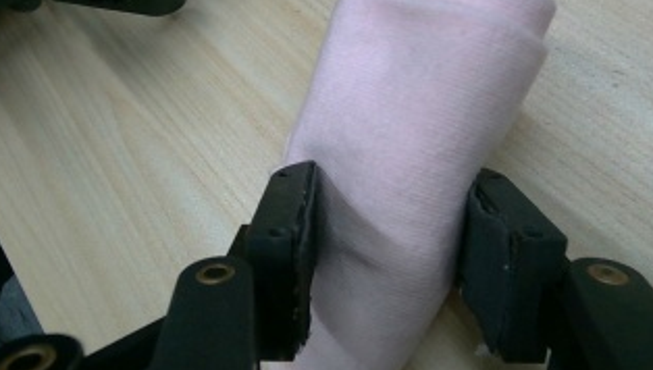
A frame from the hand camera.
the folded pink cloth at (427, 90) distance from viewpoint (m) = 0.078
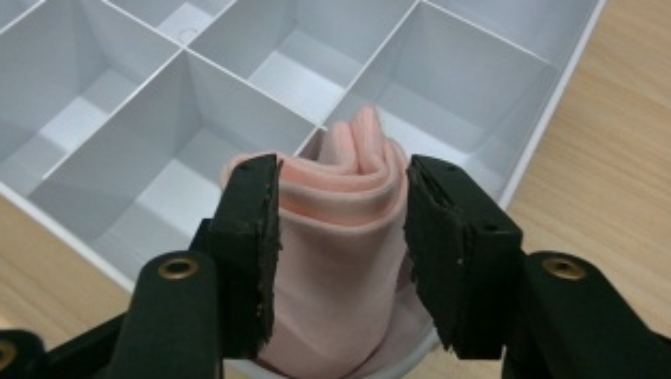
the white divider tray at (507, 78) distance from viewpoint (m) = 0.201
